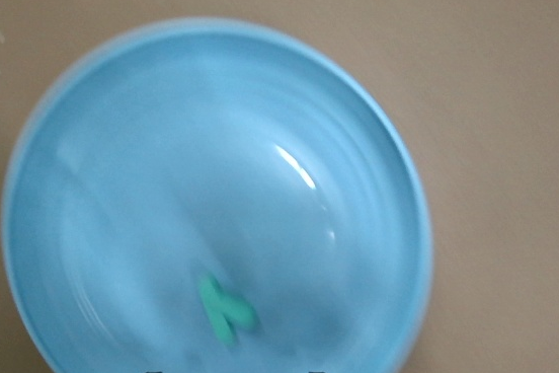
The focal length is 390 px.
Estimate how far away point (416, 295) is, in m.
0.169
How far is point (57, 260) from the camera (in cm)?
19.9
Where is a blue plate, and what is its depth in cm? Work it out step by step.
Location: (135, 199)
Endpoints: (34, 341), (397, 135)
Size in pixels = √((397 - 34)² + (341 - 135)²) = 417 px
Actual size ≈ 19.5 cm
Depth = focal length × actual size / size in pixels = 390 × 19.5 / 417 = 18.2 cm
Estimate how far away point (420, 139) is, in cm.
18.1
